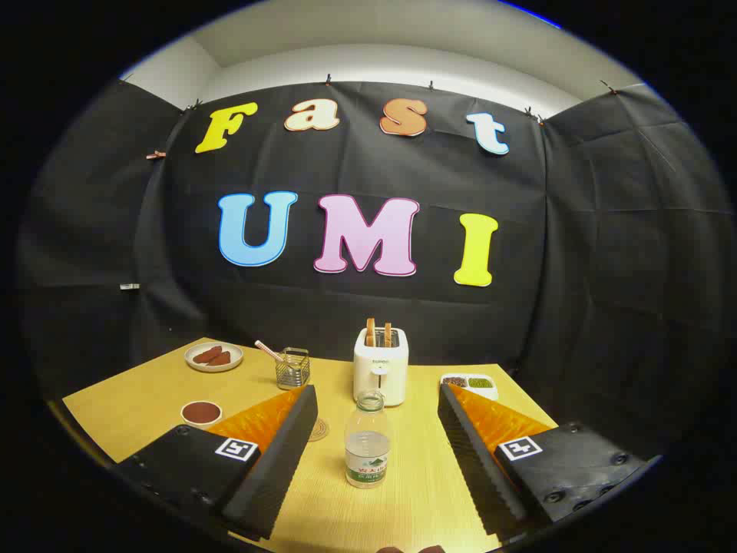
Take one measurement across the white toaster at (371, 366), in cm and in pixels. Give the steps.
Physical size ≈ 11.5 cm
Opposite edges: (353, 366), (406, 367)
Size in pixels = √((406 - 353)² + (367 - 366)²) = 53 px
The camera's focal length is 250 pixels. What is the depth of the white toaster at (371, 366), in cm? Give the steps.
Depth = focal length · physical size / size in pixels = 250 · 11.5 / 53 = 54.2 cm
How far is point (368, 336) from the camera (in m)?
0.578
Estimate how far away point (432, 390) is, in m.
0.616
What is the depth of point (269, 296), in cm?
85.3
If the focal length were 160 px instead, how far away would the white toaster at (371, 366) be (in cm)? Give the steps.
Depth = focal length · physical size / size in pixels = 160 · 11.5 / 53 = 34.7 cm
